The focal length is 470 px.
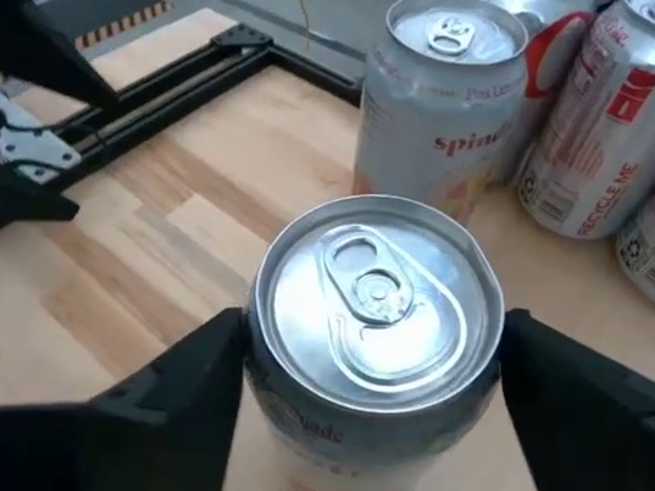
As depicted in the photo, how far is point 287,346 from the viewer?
91 millimetres

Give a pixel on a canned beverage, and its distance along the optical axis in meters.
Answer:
(375,303), 0.094 meters

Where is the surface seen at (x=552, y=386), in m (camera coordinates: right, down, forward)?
(0.040, 0.025, 0.083)

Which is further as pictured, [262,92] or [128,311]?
[262,92]

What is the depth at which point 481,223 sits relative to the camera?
0.28 m

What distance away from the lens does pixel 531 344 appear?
0.09m

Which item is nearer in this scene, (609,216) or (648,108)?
(648,108)

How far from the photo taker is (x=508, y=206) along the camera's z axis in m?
0.29

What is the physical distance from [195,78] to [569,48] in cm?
48.4

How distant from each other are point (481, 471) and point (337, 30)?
236.2cm

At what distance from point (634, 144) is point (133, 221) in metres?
0.41

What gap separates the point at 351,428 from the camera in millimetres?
85

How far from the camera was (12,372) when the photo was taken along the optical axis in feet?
1.17

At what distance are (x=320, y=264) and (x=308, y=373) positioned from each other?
0.02 meters

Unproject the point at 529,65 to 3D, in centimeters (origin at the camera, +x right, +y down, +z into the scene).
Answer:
(9.7, -8.6, 22.4)

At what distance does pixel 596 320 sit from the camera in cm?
24.0

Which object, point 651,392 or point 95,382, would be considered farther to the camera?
point 95,382

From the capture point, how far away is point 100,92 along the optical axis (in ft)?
0.89
